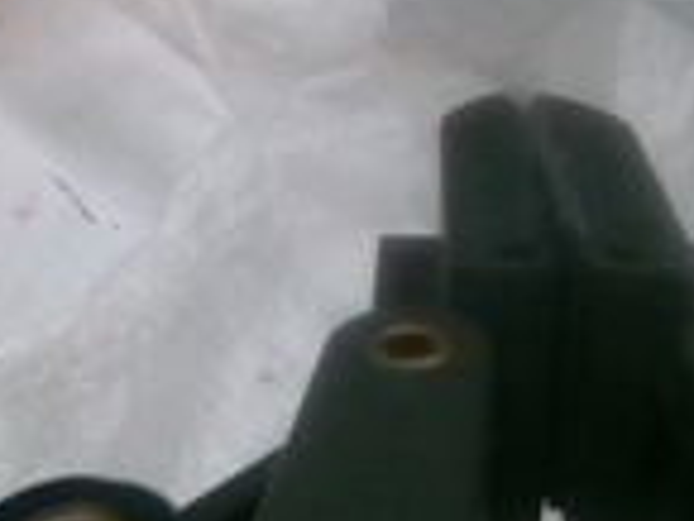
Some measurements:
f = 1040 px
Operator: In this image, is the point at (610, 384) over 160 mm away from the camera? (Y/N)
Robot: N.
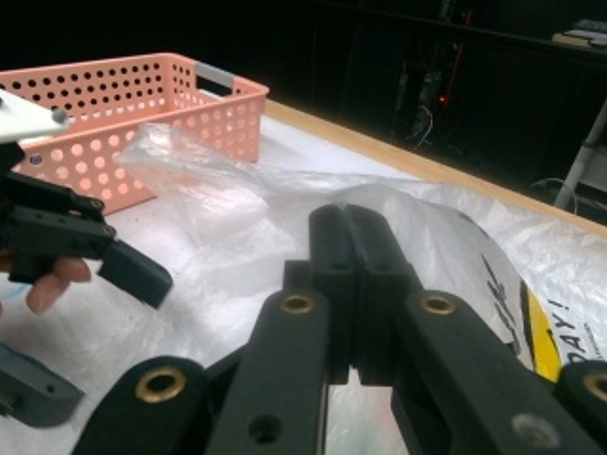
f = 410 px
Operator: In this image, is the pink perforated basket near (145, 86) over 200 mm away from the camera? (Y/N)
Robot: Y.
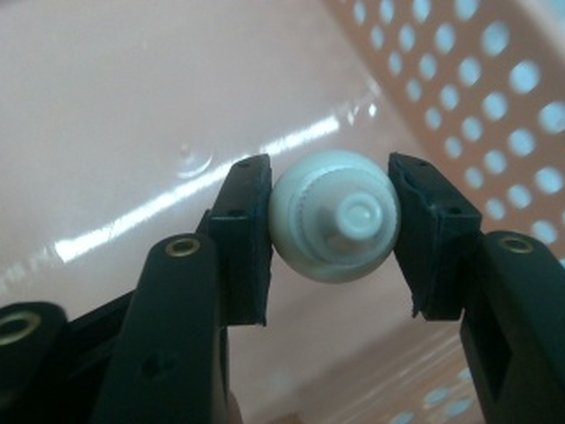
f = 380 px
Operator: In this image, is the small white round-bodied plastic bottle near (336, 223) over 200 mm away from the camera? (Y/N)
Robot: N.
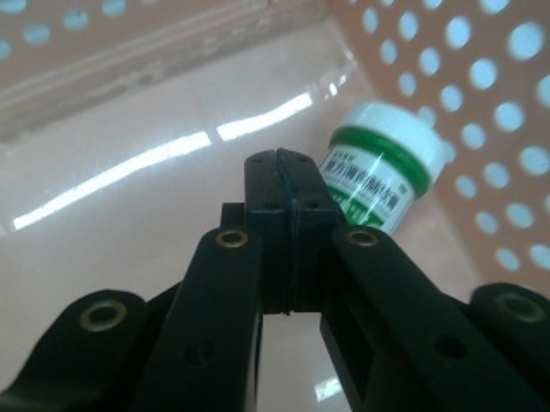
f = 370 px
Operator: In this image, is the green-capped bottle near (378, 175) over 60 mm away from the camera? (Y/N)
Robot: Y.
